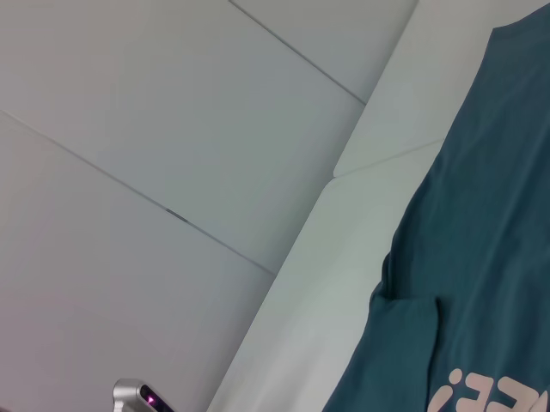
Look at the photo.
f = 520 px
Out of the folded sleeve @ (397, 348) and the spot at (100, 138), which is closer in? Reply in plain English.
Weighing the folded sleeve @ (397, 348) against the spot at (100, 138) for camera distance, the nearer is the folded sleeve @ (397, 348).
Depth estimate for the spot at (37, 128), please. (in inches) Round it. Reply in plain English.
The range from the camera to the spot at (37, 128) is 34in.
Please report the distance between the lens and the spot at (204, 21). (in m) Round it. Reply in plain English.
The spot at (204, 21) appears at a camera distance of 0.97m.
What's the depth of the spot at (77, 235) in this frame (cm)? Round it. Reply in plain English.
From the viewpoint of this photo, the spot at (77, 235) is 87cm away.
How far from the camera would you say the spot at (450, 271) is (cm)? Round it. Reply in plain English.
The z-distance from the camera to the spot at (450, 271) is 50cm.
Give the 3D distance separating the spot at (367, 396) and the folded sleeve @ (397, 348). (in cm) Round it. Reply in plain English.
The Euclidean distance from the spot at (367, 396) to the folded sleeve @ (397, 348) measures 5cm.
